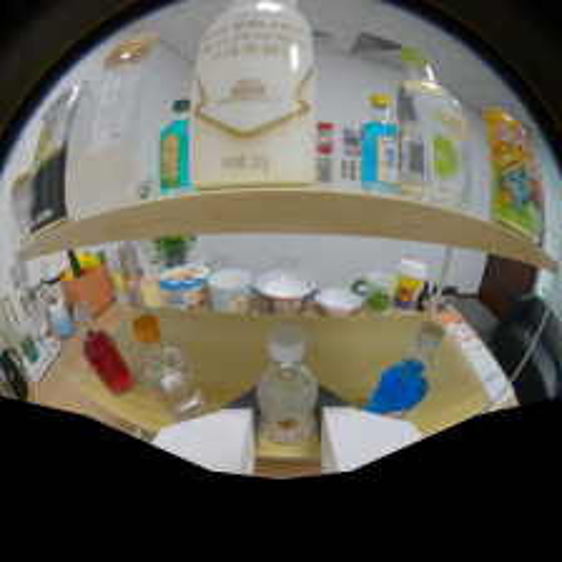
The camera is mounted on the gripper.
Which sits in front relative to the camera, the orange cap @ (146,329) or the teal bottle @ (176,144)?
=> the orange cap
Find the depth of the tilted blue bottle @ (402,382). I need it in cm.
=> ~11.8 centimeters
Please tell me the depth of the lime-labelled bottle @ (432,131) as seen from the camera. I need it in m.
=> ~0.054 meters
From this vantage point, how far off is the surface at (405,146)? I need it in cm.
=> ~7.0 centimeters
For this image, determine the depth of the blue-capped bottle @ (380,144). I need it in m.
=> ~0.137 meters
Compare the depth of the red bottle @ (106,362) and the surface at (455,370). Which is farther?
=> the surface at (455,370)
